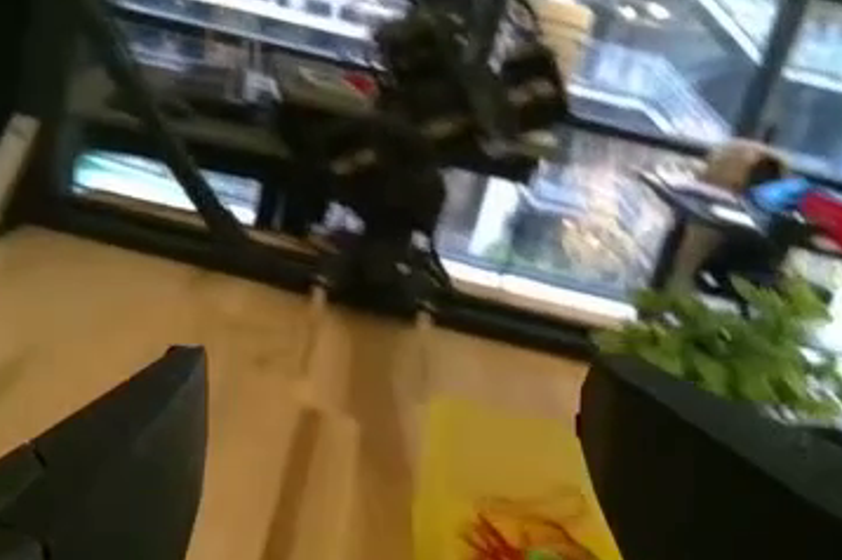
sideways + vertical offset from gripper axis to the yellow bin located at 509,518 -> 10.1 centimeters to the right and 27.1 centimeters down.
Along the approach direction, how far must the gripper still advance to reach the yellow bin located at 509,518? -> 28.8 centimeters ahead.
